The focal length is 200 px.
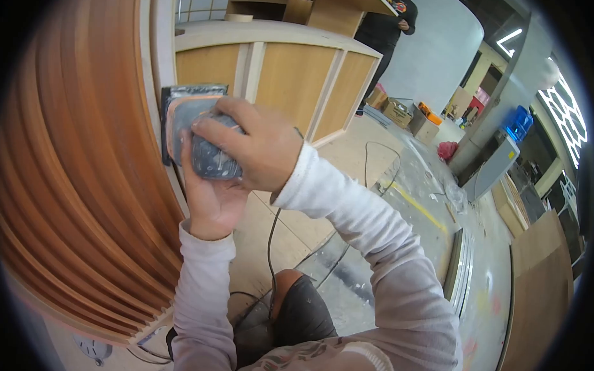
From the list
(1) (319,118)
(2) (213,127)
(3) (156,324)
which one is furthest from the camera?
(1) (319,118)

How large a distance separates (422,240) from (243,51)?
1426 mm

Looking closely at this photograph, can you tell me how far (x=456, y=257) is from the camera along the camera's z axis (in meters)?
1.010

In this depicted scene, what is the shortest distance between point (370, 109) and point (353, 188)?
6.690 ft

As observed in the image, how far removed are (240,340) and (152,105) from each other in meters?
0.785

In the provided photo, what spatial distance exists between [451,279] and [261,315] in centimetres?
118.5

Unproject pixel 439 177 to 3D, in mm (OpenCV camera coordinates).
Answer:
(1501, -94, 1681)

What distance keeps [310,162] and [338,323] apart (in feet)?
2.555

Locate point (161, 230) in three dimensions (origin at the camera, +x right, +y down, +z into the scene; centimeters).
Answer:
(-25.3, 8.2, 29.5)

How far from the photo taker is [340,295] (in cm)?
77.1

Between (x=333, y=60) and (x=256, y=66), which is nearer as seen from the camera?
(x=256, y=66)

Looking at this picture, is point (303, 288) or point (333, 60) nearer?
point (303, 288)

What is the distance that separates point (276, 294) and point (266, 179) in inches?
15.15

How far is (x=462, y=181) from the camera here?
5.367 ft

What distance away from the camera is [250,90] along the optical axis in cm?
44.6

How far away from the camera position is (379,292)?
0.244m

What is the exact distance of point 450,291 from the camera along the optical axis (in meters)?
0.786

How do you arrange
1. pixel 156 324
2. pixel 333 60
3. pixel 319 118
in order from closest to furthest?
pixel 156 324 → pixel 333 60 → pixel 319 118

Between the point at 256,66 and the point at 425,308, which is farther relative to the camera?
the point at 256,66

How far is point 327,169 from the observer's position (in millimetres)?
234

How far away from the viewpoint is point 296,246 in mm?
804

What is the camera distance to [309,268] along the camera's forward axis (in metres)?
0.832

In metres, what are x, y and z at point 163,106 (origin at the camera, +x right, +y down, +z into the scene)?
(-0.165, -0.099, 0.189)
